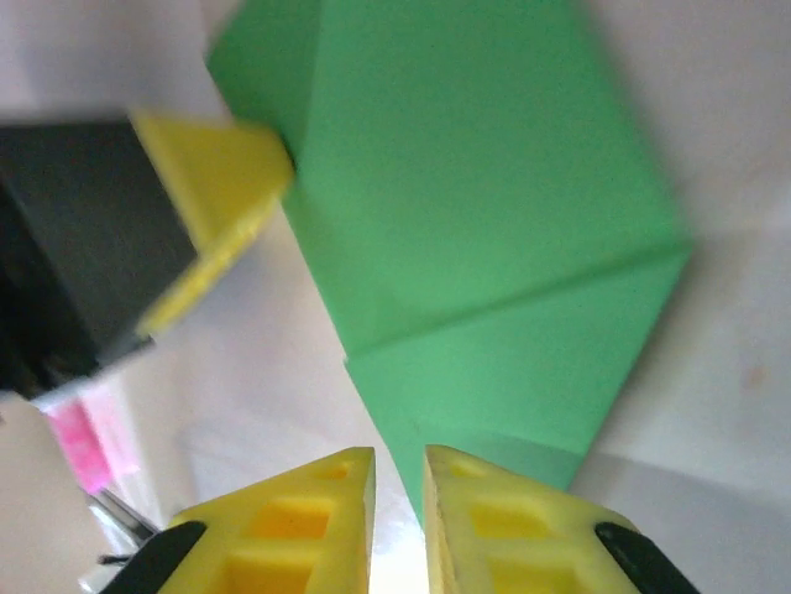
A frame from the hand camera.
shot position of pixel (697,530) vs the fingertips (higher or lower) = lower
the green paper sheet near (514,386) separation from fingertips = 4cm
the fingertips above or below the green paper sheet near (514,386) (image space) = below
